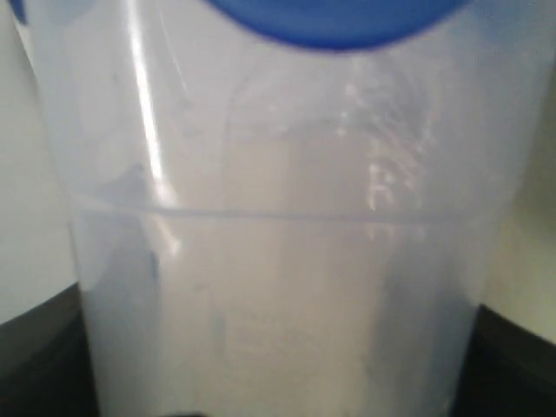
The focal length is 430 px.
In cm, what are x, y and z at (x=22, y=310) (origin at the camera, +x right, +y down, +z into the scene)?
(-21.7, 10.4, 37.0)

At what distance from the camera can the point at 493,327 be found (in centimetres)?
8.5

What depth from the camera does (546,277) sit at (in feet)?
0.44

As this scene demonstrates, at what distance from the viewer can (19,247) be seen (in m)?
0.38

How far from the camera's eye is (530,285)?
138 millimetres

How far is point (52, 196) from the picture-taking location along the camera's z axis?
1.320 ft

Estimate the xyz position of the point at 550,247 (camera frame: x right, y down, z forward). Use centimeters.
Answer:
(8.2, 1.7, 13.0)

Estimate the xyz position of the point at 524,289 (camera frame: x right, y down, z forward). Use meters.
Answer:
(0.080, 0.033, 0.140)

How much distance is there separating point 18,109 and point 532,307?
0.43 meters

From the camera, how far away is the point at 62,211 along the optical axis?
405mm

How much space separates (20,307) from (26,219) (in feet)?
0.25

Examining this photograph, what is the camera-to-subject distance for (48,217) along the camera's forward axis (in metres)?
0.40

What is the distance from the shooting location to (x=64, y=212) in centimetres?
40.6

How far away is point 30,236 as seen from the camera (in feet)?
1.26
